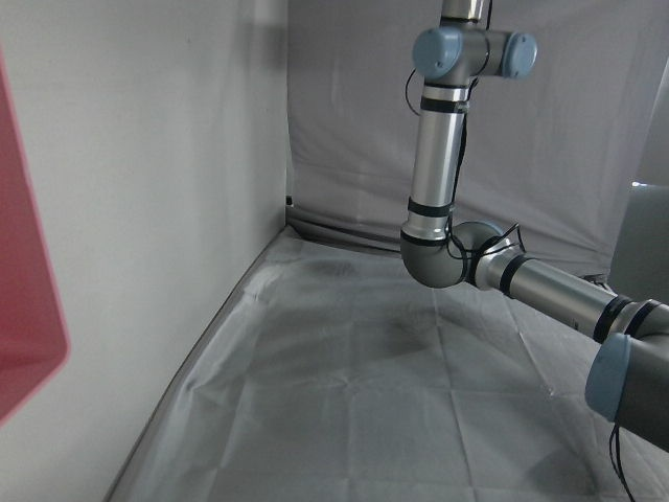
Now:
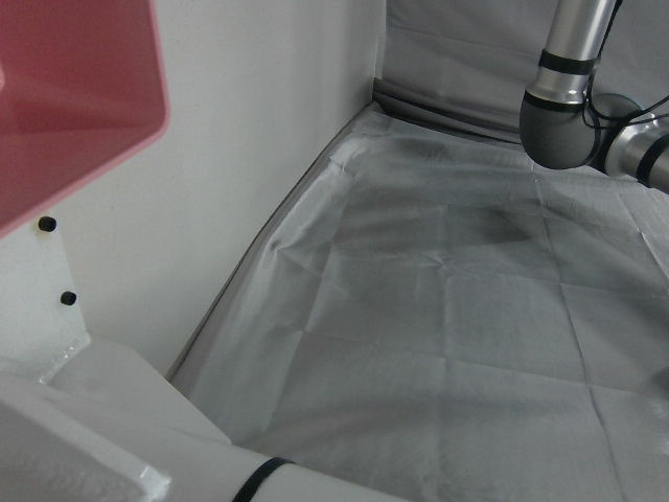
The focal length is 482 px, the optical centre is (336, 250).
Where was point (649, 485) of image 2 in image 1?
out of view
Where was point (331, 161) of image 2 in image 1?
[245, 293]
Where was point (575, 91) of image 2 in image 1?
[439, 229]
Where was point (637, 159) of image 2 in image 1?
[498, 276]
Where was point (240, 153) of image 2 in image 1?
[152, 312]
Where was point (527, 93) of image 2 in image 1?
[402, 232]
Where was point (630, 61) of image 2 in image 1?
[496, 183]
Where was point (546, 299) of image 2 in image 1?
[438, 407]
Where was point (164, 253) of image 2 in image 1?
[79, 421]
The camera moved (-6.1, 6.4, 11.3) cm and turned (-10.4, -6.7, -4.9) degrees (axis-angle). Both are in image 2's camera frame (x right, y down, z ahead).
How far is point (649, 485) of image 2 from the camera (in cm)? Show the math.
Match in image 1: out of view, so can't triangulate
Estimated depth ≈ 50.1 cm
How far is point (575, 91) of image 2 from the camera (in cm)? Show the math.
Match in image 1: (439, 229)
Lens distortion: small
With the camera's turn undone = (439, 229) rotated by (10.4, 6.7, 4.9) degrees = (508, 149)
Disparity in x = 508 - 575 = -67 px
Pixels from centre = 508 - 336 = 172 px
Depth = (focal length · move right - pixels from centre · move ahead) / disparity = (482 · (-6.1) - 172 · 11.3) / (-67) = (-2940.2 - 1943.6) / (-67) = -4883.8 / (-67) = 72.9 cm
